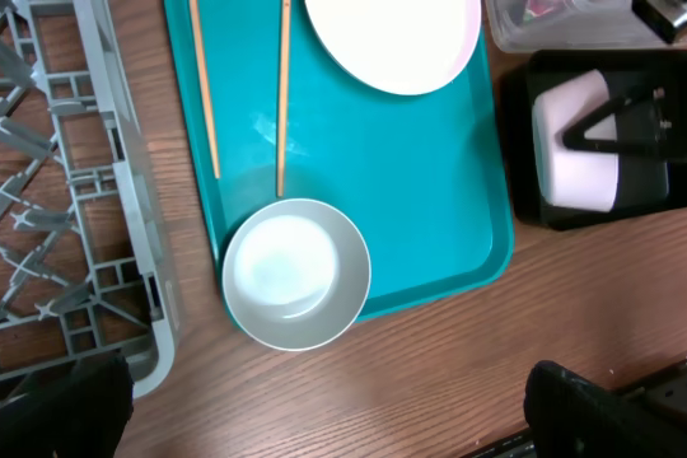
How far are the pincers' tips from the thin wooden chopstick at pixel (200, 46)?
0.326 meters.
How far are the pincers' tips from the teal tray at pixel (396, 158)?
0.332 meters.
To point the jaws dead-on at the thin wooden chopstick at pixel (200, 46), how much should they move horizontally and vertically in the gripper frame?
Left 0.108 meters / up 0.059 meters.
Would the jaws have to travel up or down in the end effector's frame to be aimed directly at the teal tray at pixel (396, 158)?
Down.
